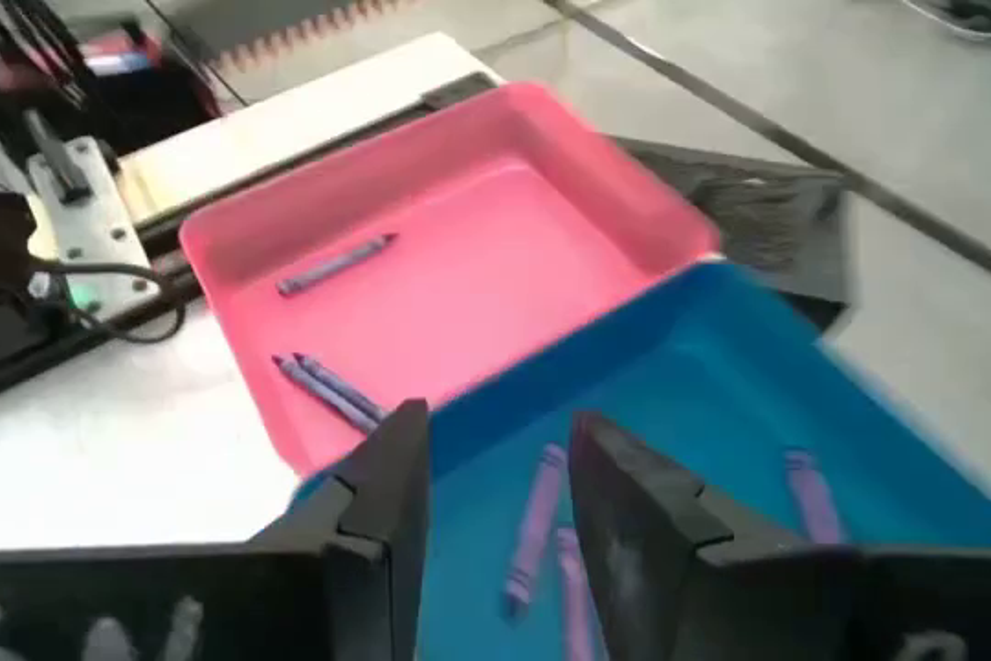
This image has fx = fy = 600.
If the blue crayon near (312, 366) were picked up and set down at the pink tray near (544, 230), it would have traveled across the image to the right.
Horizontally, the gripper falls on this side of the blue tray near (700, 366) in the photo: left
